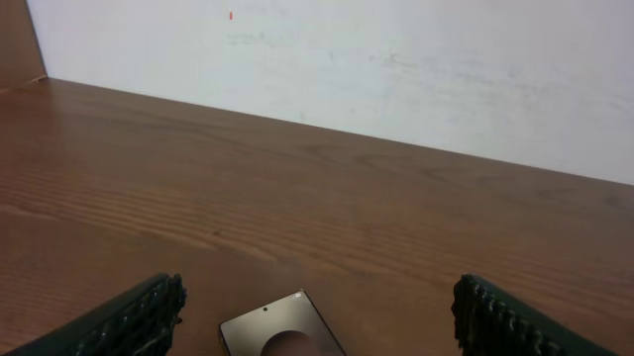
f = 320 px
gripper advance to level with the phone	10 centimetres.
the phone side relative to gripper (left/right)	Left.
